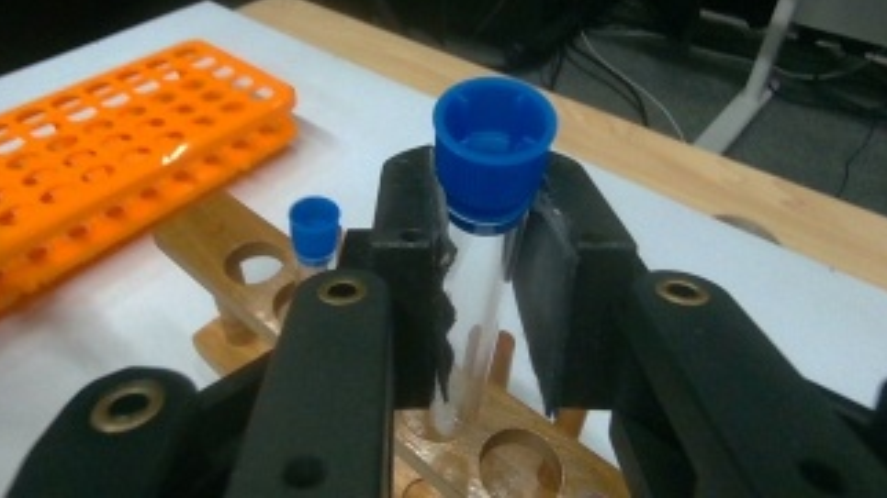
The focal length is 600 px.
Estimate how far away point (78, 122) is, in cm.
36.8
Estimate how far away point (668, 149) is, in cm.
45.9
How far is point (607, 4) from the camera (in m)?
2.081
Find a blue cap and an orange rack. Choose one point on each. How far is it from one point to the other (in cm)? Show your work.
Blue cap: at (494, 114), depth ~ 7.8 cm
Orange rack: at (31, 188), depth ~ 31.9 cm
Gap across the image ~ 21.8 cm
Depth gap = 31.9 - 7.8 = 24.1 cm
Straight-line distance = sqrt(gap across the image**2 + depth gap**2) = sqrt(21.8**2 + 24.1**2) = 32.5 cm
